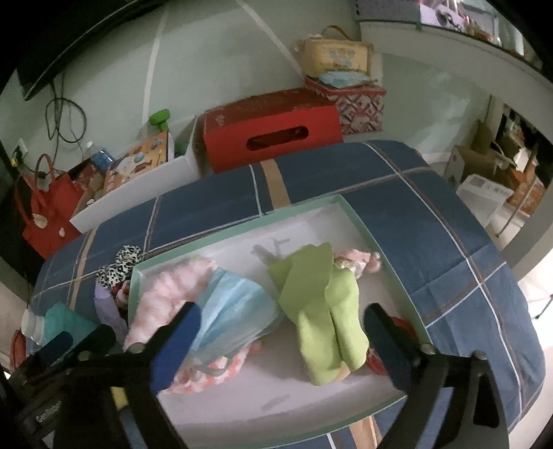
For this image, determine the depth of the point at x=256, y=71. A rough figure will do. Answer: 514 millimetres.
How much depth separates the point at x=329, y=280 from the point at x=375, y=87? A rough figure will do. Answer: 294 millimetres.
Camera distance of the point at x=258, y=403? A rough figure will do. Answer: 163 millimetres.
